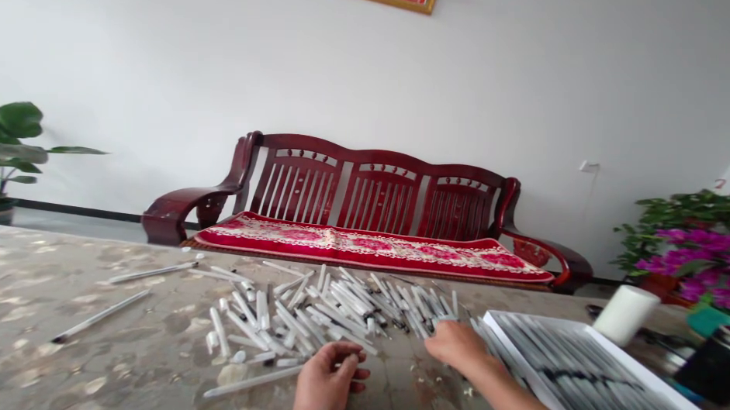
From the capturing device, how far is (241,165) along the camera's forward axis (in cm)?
134.5

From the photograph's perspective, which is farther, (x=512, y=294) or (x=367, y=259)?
(x=367, y=259)

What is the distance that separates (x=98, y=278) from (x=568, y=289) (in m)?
1.594

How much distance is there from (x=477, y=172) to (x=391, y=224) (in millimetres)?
730

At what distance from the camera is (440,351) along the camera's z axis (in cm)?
39.3

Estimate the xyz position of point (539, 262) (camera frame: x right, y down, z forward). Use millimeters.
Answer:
(910, 391, 1297)

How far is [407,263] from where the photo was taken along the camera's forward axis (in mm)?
1046

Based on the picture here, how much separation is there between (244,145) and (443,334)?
138.4 cm

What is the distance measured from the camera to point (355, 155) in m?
1.416

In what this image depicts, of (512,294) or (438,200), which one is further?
(438,200)

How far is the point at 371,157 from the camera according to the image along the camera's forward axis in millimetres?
1459

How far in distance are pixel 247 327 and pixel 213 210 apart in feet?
3.018

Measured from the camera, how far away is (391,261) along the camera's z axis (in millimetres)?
1024

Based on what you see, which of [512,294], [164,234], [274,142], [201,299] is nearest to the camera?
[201,299]

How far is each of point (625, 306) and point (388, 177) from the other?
1140mm

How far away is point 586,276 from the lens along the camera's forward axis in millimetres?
1093

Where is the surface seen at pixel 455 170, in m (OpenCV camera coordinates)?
(0.572, -0.298, 1.539)

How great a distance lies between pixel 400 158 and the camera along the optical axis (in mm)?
1482

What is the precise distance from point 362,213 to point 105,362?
119.7cm

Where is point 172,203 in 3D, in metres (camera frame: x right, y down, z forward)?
(-0.673, -0.009, 0.856)

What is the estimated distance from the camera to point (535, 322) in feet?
1.855

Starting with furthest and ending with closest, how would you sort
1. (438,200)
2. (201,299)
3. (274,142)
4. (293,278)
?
(438,200)
(274,142)
(293,278)
(201,299)

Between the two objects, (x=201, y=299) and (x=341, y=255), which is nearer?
(x=201, y=299)
